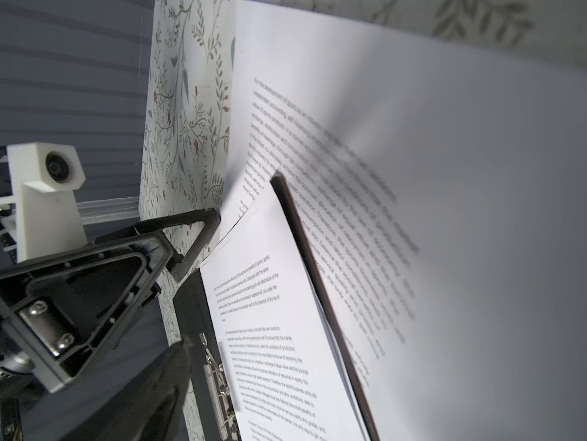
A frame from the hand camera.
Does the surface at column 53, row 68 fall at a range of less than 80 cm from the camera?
yes
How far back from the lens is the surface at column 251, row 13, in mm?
148 mm
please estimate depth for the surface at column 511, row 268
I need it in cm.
7 cm
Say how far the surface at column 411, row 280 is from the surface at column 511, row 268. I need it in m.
0.03 m
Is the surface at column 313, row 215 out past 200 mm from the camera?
no
